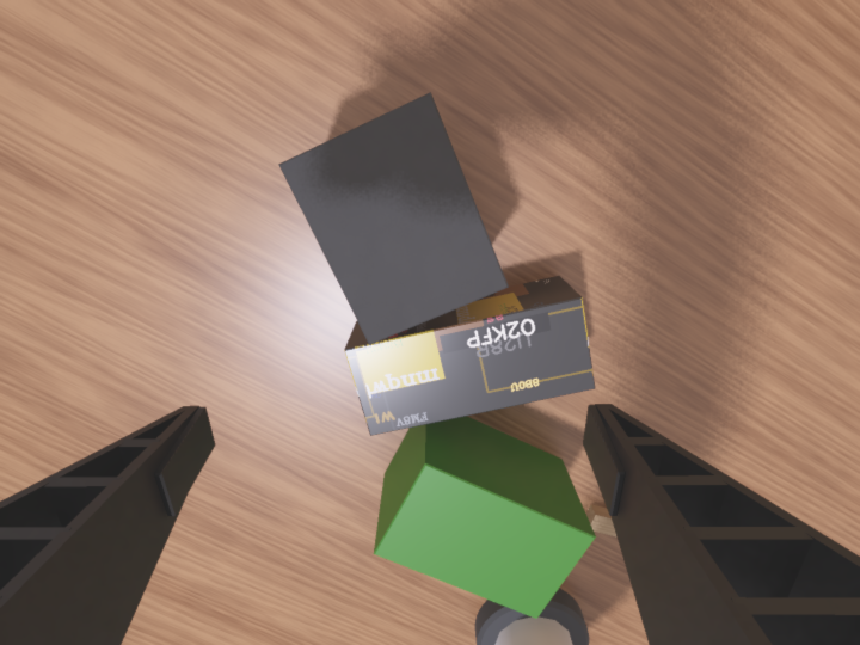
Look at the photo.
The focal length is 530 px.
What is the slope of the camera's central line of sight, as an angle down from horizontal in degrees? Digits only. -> 72
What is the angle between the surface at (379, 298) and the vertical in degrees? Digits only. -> 90
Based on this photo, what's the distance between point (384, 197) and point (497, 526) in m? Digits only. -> 0.20
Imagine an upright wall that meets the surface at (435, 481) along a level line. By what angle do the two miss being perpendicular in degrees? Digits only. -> 0
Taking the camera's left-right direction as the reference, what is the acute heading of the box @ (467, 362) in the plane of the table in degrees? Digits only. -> 13
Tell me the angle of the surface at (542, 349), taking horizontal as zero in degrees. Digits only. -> 0
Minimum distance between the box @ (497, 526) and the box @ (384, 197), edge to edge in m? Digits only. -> 0.08
